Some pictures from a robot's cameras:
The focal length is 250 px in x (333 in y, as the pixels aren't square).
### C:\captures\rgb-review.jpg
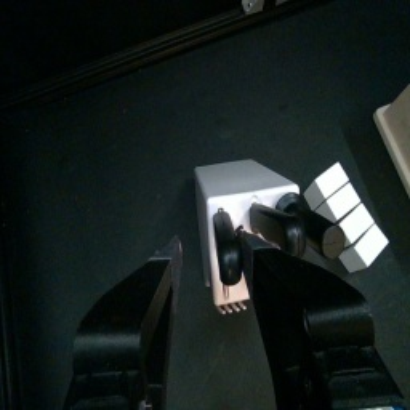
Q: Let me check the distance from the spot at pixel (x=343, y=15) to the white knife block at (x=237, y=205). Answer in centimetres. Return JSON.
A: {"answer_cm": 38.2}
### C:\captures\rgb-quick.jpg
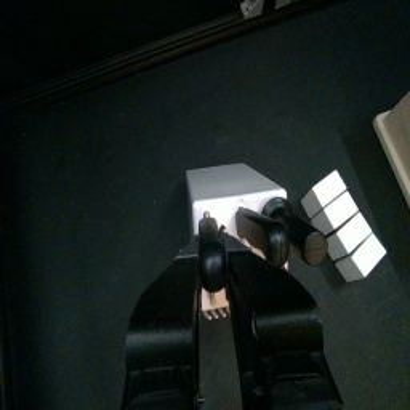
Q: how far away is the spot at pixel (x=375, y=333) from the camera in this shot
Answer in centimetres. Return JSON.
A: {"answer_cm": 29.3}
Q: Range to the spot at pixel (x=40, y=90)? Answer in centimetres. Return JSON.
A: {"answer_cm": 38.0}
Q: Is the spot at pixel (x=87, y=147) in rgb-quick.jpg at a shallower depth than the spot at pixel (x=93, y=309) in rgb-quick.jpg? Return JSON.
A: {"answer": false}
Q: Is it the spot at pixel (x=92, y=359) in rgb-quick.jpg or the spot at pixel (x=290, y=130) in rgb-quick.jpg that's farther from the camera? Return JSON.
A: {"answer": "spot at pixel (x=290, y=130) in rgb-quick.jpg"}
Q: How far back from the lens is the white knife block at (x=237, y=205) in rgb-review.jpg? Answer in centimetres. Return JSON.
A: {"answer_cm": 18.9}
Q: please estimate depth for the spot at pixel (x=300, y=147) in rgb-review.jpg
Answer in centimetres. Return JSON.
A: {"answer_cm": 35.4}
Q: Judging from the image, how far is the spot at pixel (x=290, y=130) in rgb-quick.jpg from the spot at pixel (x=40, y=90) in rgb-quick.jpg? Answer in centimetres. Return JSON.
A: {"answer_cm": 37.8}
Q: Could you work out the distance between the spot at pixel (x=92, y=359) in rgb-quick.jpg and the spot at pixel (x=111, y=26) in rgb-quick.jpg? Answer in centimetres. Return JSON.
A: {"answer_cm": 33.3}
